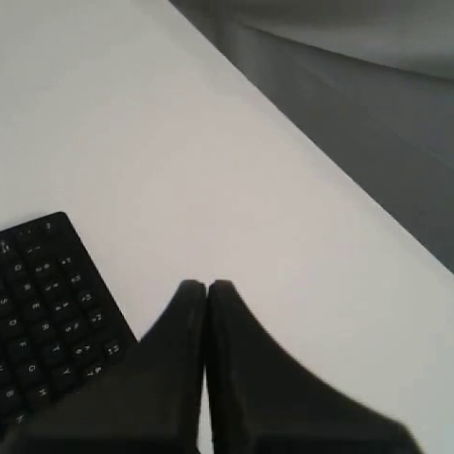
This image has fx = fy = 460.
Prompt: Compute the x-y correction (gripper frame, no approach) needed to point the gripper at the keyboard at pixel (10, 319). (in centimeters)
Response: 13.9 cm left and 12.2 cm down.

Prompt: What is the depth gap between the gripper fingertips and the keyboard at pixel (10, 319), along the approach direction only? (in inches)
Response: 7.7 in.

